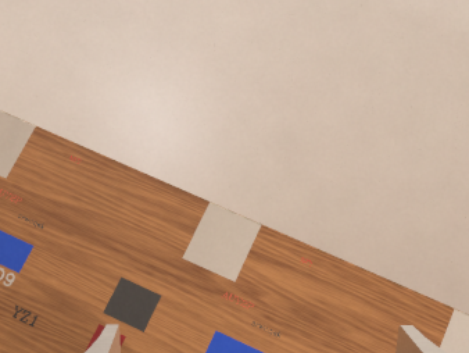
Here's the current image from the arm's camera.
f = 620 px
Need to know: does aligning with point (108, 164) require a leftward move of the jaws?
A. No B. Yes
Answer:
B
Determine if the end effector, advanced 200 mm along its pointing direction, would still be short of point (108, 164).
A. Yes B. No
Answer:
A
